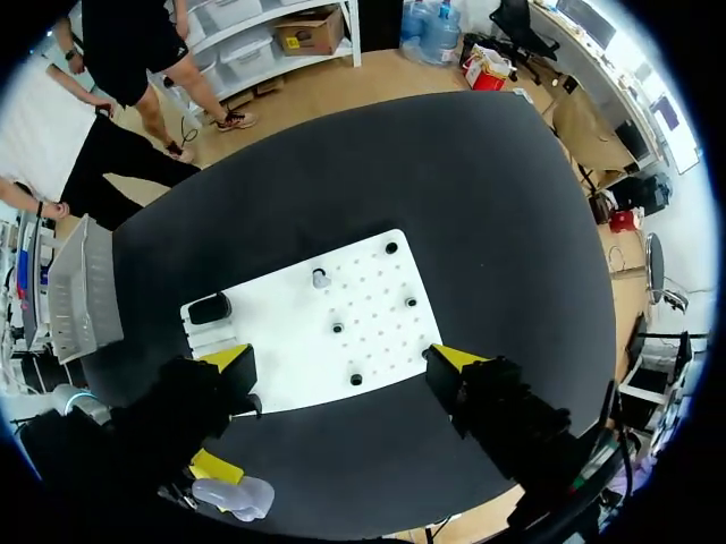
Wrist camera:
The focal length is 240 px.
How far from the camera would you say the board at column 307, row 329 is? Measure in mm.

~247 millimetres

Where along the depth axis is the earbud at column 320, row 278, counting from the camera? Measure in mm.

~218 millimetres

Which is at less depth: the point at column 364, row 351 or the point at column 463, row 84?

the point at column 364, row 351

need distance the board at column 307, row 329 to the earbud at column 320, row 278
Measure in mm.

~66 millimetres

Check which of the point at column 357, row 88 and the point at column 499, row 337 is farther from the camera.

the point at column 357, row 88

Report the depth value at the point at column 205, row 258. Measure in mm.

~273 millimetres

